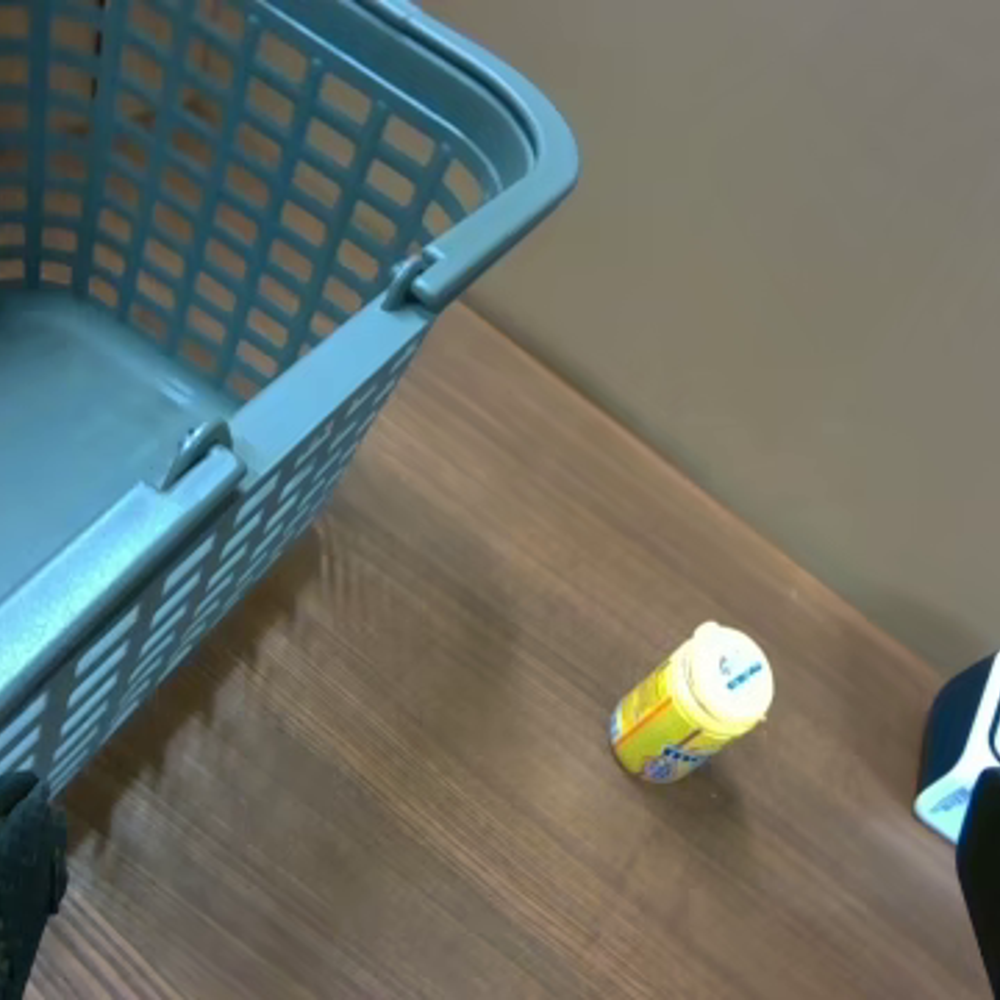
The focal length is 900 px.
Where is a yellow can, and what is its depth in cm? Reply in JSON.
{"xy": [698, 704], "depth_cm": 47.1}
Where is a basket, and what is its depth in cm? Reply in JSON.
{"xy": [56, 245], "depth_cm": 51.0}
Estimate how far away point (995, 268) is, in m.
0.56
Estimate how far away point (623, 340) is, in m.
0.71
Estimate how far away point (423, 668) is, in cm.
51.8
